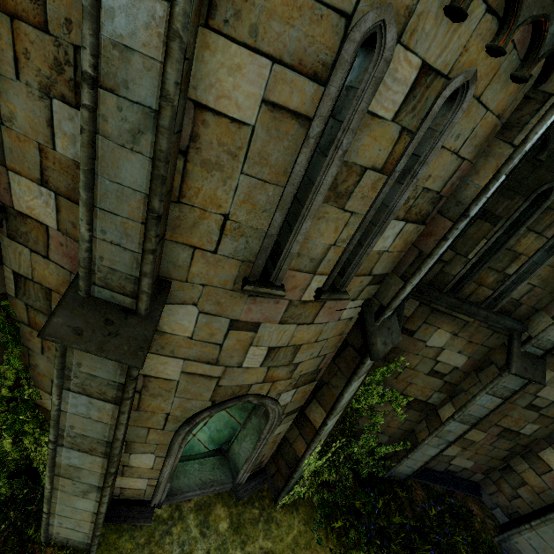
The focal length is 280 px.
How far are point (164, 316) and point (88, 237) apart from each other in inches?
50.5

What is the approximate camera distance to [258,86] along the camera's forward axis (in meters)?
2.16

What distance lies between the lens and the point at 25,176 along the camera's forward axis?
2.82 metres

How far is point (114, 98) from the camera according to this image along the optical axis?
1.94 meters

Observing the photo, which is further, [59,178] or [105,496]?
[105,496]

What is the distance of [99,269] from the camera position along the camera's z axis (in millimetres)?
2765

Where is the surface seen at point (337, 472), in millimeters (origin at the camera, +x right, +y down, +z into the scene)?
(1761, 5666, 8191)

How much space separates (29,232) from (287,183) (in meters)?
2.99

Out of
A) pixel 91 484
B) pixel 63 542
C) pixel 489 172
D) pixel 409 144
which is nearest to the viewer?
pixel 409 144

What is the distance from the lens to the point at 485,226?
17.1ft

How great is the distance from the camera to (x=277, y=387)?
4.85 metres

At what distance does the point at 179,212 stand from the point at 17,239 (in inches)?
85.4

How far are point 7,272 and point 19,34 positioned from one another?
2.70m

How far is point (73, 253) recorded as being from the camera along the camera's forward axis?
3.12m

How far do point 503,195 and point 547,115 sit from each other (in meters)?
2.29

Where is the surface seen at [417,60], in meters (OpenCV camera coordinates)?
(1.09, -1.69, 2.21)

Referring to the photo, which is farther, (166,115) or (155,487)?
(155,487)

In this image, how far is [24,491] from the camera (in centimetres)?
550

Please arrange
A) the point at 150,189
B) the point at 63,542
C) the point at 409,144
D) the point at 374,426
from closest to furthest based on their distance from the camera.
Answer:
1. the point at 150,189
2. the point at 409,144
3. the point at 63,542
4. the point at 374,426

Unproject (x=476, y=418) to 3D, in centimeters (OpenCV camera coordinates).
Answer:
(503, 358, 715)

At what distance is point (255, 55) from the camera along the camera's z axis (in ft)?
6.71

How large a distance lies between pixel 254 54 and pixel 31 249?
325 cm

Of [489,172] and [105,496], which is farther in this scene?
[105,496]
